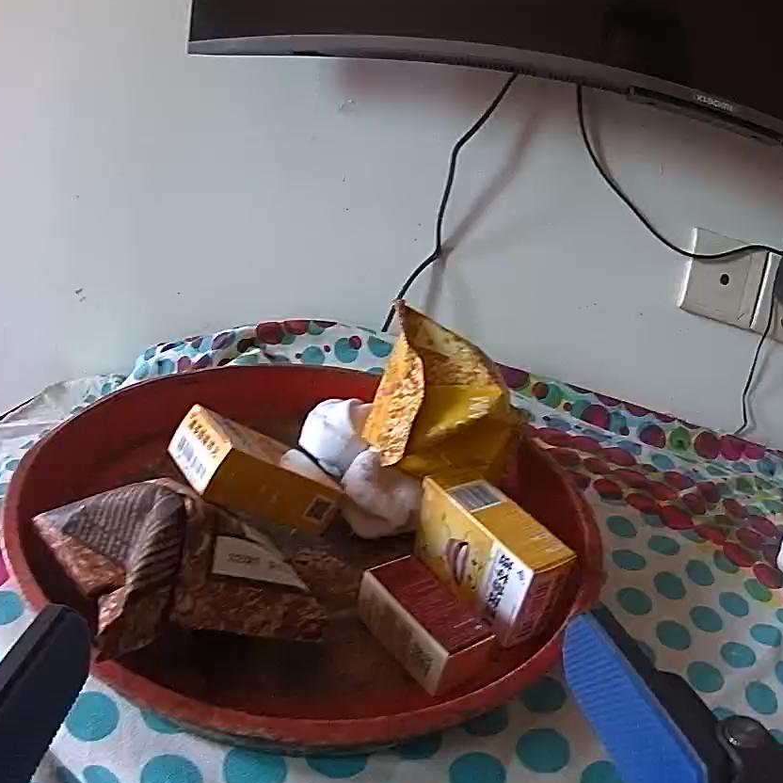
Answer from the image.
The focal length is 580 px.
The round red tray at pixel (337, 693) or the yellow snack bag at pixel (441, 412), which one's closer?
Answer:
the round red tray
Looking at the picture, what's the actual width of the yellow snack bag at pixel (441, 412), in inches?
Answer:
3.4 in
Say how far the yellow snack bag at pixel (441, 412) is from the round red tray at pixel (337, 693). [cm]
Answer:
15.8 cm
